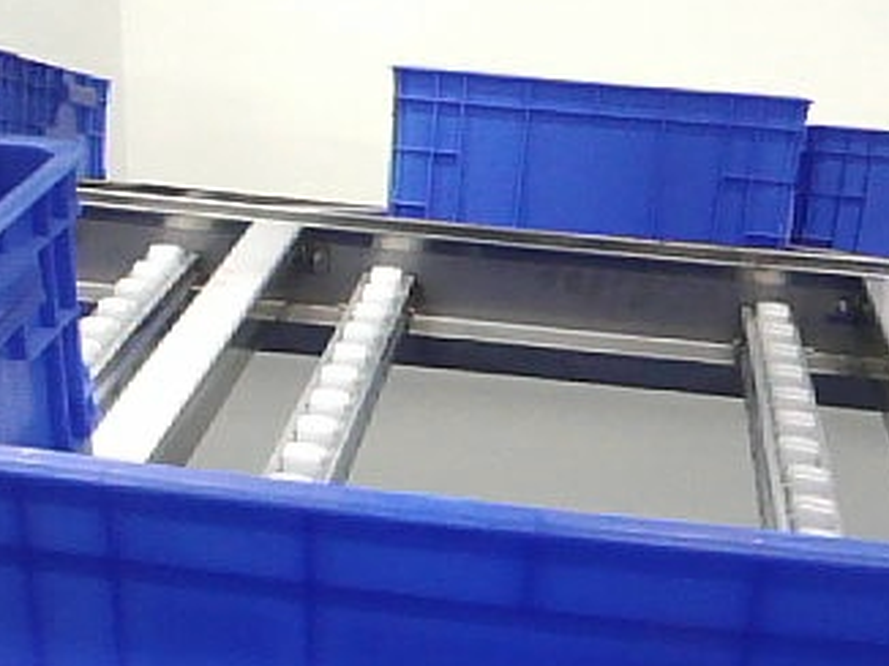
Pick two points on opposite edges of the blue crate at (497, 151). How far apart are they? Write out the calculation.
Real span ≈ 42.6 cm
Edges: (393, 142), (796, 174)
Span in the image = √((796 - 393)² + (174 - 142)²) = 404 px
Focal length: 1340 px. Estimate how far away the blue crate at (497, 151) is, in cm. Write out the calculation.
Distance from the camera = focal length × real span / span in the image = 1340 × 42.6 / 404 = 141.3 cm
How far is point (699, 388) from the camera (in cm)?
108.2
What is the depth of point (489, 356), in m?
1.086
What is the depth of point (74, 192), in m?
0.704
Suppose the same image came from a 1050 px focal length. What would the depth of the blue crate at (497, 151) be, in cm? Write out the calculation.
Distance from the camera = focal length × real span / span in the image = 1050 × 42.6 / 404 = 110.7 cm
